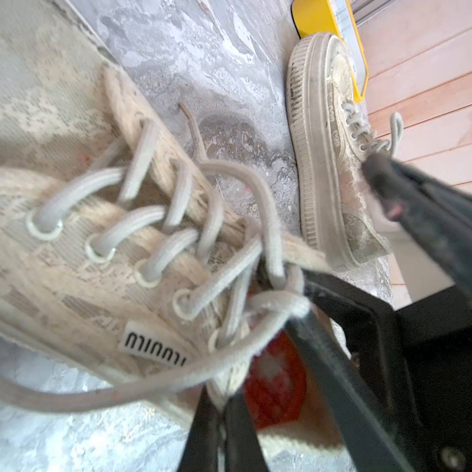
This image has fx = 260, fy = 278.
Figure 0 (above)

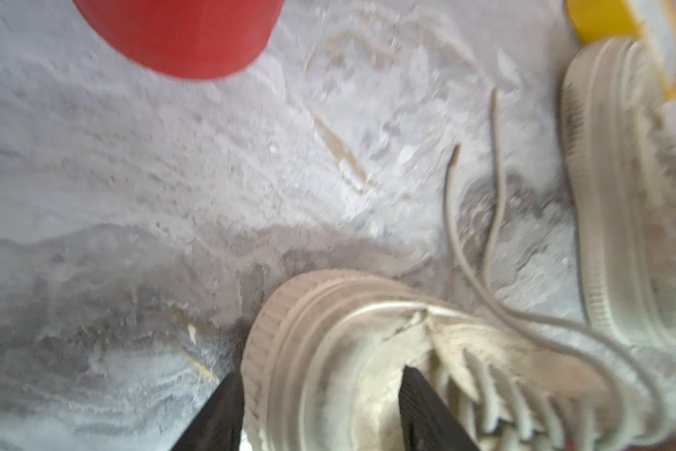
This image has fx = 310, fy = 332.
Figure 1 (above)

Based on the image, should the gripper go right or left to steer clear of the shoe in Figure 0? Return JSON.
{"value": "left"}
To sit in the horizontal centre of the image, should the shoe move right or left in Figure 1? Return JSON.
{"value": "left"}
